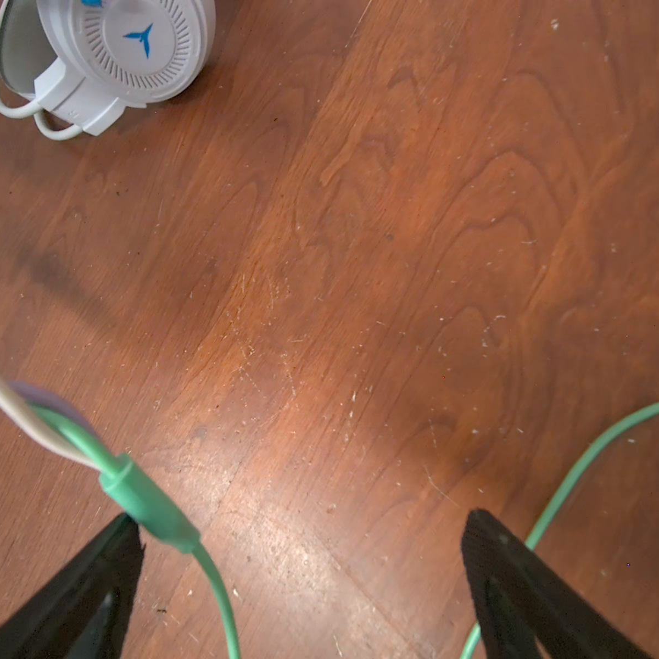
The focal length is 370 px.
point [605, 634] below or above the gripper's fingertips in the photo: below
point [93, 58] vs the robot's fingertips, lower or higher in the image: higher
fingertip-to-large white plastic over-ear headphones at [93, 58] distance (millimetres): 258
